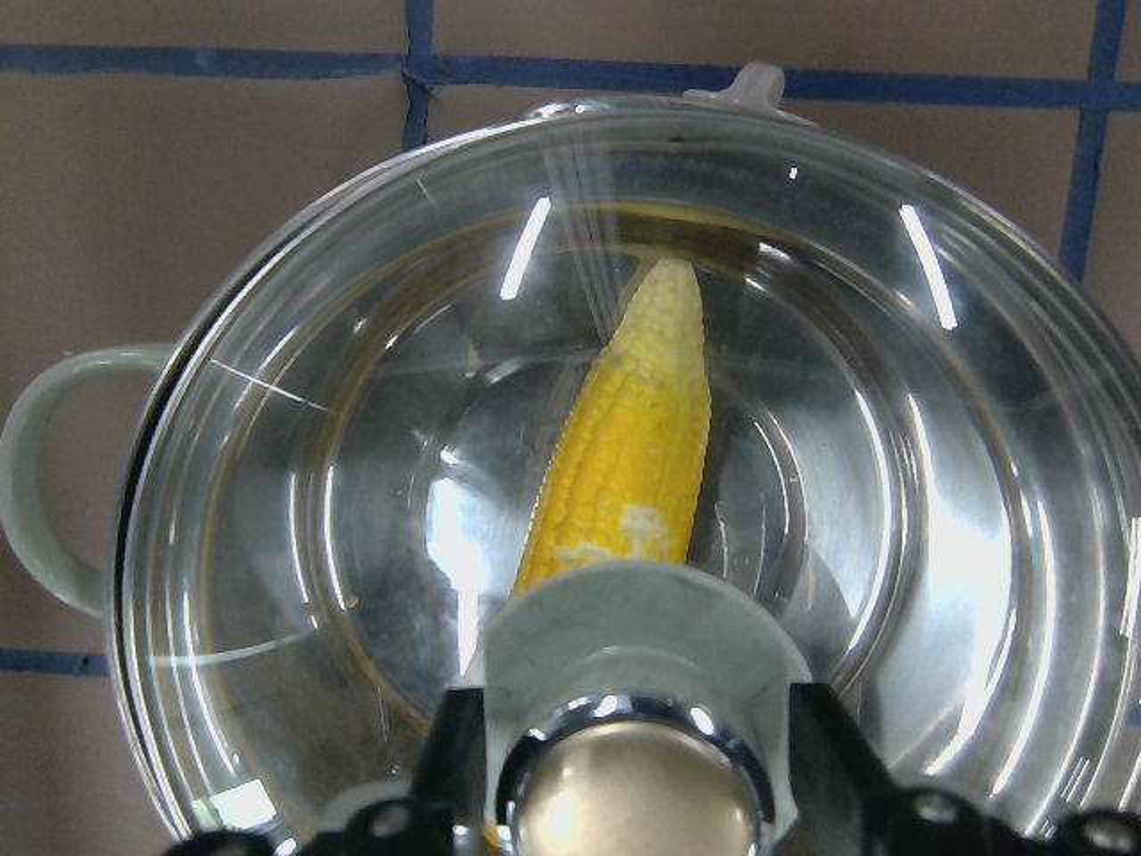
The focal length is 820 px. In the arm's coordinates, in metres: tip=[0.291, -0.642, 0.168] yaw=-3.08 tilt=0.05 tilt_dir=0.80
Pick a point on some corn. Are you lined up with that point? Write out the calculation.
Corn: at (624, 473)
Going straight down, the gripper lands at: (637, 732)
Offset right in the picture ≈ -0.001 m
Offset up in the picture ≈ 0.038 m
Picture right, in the arm's axes = (cos(yaw), sin(yaw)) = (cos(-3.08), sin(-3.08)) = (-0.998, -0.062)
Picture up, in the arm's axes = (-sin(yaw), cos(yaw)) = (0.062, -0.998)
Move = offset right × picture right + offset up × picture up = -0.001 × (-0.998, -0.062) + 0.038 × (0.062, -0.998) = (0.003, -0.038) m
Target = tip + move = (0.291, -0.642) + (0.003, -0.038) = (0.294, -0.680) m
Distance to move = √(0.003² + (-0.038)²) = 0.038 m
Lined up (within 0.02 m)? 0.038 ≥ 0.02, so no
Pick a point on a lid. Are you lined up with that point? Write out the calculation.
Lid: at (920, 489)
Going straight down, the gripper lands at: (637, 732)
Offset right in the picture ≈ 0.092 m
Offset up in the picture ≈ 0.026 m
Picture right, in the arm's axes = (cos(yaw), sin(yaw)) = (cos(-3.08), sin(-3.08)) = (-0.998, -0.062)
Picture up, in the arm's axes = (-sin(yaw), cos(yaw)) = (0.062, -0.998)
Move = offset right × picture right + offset up × picture up = 0.092 × (-0.998, -0.062) + 0.026 × (0.062, -0.998) = (-0.090, -0.032) m
Target = tip + move = (0.291, -0.642) + (-0.090, -0.032) = (0.201, -0.674) m
Distance to move = √((-0.090)² + (-0.032)²) = 0.096 m
Lined up (within 0.02 m)? 0.096 ≥ 0.02, so no
